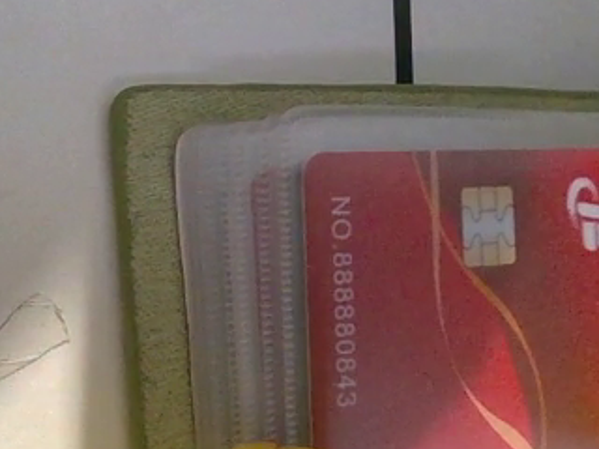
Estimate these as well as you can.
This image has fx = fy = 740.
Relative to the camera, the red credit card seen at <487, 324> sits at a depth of 4.0 in.
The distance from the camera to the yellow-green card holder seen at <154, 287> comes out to 3.7 in.
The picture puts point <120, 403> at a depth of 3.6 in.
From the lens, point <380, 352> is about 3.7 in away.
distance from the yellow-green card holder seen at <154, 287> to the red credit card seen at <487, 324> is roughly 1.8 in
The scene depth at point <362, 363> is 3.7 in.
